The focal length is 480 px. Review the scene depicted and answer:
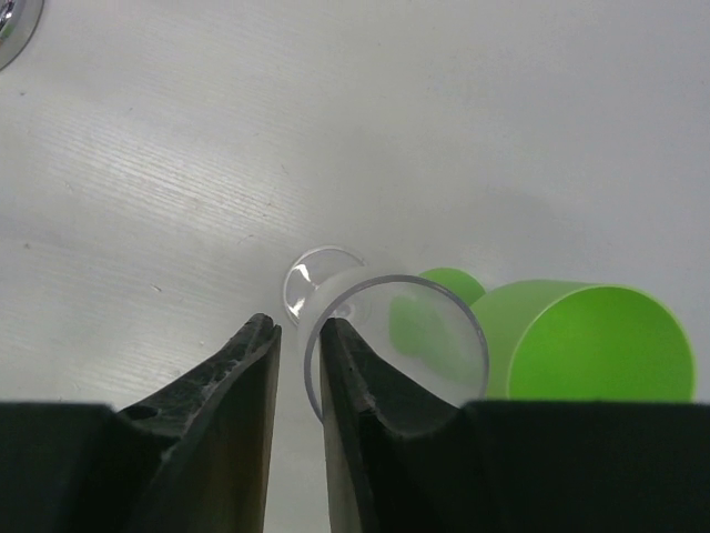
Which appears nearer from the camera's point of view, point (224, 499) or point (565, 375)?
point (224, 499)

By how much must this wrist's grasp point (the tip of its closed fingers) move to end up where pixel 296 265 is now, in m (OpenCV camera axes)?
(-0.024, -0.018, 0.193)

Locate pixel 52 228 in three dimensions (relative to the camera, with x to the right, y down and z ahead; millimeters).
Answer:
(-205, -26, 304)

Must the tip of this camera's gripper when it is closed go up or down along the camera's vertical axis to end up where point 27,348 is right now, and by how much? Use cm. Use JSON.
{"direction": "down", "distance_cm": 3.8}

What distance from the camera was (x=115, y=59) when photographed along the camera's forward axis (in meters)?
0.307

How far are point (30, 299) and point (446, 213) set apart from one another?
300 millimetres

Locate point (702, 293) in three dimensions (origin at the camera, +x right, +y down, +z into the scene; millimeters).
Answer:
(279, 22, 414)

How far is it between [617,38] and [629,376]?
0.915 ft

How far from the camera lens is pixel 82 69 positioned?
302 mm

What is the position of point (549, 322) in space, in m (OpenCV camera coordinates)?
(0.104, 0.030, 0.269)

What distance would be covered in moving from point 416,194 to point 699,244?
0.239 meters

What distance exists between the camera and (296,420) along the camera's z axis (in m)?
0.349

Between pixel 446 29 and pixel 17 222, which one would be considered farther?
pixel 446 29

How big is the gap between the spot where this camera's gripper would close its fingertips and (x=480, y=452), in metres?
0.113

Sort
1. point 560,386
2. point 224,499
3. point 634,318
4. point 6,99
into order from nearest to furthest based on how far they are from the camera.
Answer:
point 224,499 → point 634,318 → point 560,386 → point 6,99

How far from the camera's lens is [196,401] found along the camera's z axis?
75 mm

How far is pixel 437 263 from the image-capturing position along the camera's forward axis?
1.196ft

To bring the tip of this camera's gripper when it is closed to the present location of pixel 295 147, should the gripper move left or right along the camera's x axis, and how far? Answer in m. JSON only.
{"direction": "left", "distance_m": 0.025}

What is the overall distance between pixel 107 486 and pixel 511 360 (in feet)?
0.594

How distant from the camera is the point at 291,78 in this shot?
1.092ft

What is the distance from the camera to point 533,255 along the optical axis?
0.381 meters

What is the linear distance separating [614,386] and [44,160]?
0.362 meters

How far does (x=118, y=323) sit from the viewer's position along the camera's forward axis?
1.040 ft

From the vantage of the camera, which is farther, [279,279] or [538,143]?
[538,143]

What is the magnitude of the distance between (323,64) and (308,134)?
0.166 ft

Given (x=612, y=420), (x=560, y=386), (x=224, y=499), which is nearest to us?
(x=612, y=420)

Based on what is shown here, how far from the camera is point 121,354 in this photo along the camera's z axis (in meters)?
0.319
